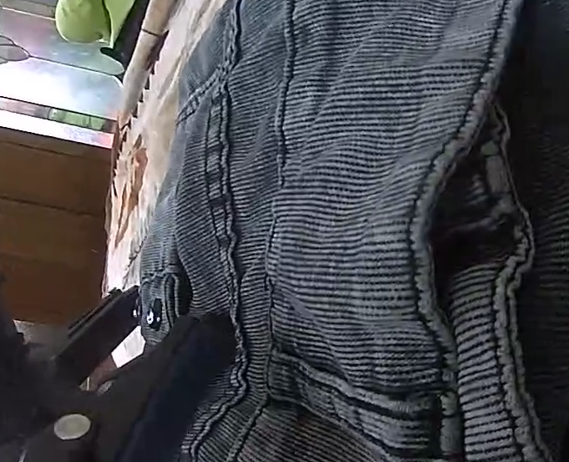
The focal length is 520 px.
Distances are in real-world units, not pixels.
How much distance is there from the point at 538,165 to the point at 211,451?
0.112m

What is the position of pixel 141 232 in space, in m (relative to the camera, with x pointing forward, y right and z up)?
(0.509, -0.146, -0.003)

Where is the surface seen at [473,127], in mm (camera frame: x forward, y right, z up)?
(81, 32, 17)

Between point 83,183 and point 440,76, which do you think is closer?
point 440,76

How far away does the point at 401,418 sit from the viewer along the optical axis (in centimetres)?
9.2

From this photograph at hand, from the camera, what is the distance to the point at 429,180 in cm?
8.4

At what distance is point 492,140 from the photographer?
8.3 cm

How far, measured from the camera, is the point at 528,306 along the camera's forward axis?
0.083m

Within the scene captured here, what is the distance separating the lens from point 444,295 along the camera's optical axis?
0.085m

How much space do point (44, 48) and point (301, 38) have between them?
1193mm

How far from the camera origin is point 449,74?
88 millimetres

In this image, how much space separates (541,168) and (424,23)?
3.9cm

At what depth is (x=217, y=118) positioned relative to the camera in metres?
0.160

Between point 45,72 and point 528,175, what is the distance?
4.080 ft

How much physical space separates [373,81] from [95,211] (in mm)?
1128

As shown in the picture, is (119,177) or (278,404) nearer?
(278,404)

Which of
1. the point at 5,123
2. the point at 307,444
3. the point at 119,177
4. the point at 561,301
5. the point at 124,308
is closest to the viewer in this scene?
the point at 561,301

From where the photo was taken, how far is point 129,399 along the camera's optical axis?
86 millimetres

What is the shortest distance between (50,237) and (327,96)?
1111 millimetres

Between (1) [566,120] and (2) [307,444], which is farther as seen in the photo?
(2) [307,444]

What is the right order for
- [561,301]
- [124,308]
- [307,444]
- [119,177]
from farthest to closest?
[119,177], [124,308], [307,444], [561,301]

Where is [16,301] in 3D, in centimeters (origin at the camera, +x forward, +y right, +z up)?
(104.7, -61.2, -16.8)

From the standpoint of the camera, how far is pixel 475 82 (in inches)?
3.26
